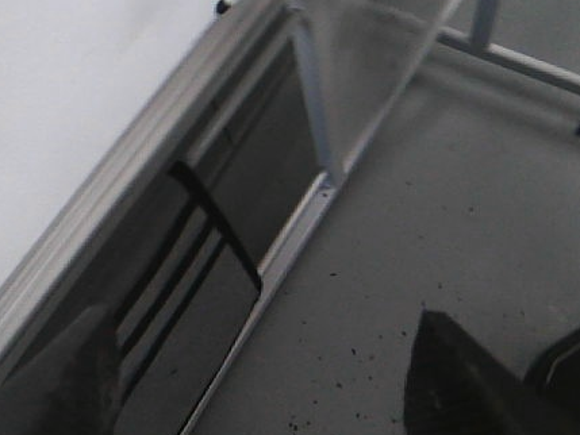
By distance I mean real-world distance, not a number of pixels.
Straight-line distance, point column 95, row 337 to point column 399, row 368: 1010 millimeters.
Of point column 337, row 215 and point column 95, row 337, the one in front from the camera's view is point column 95, row 337.
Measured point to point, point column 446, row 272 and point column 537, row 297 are 139 millimeters apart.
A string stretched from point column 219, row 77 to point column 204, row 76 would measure 13 millimeters.
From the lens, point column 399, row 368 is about 1065 millimeters away.
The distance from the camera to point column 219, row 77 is 330 millimeters.
